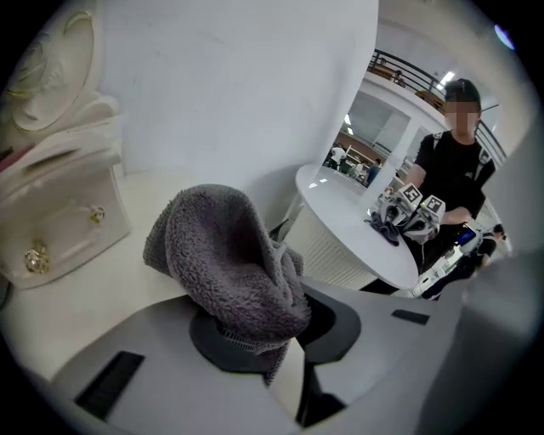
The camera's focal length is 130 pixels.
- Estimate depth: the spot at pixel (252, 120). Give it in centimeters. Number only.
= 29.4
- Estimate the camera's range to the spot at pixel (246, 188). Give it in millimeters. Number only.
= 467
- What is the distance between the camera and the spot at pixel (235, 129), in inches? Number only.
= 10.8
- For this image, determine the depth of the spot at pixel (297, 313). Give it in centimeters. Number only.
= 6.2
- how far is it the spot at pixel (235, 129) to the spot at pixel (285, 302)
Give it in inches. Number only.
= 13.8
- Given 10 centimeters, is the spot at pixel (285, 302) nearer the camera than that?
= yes
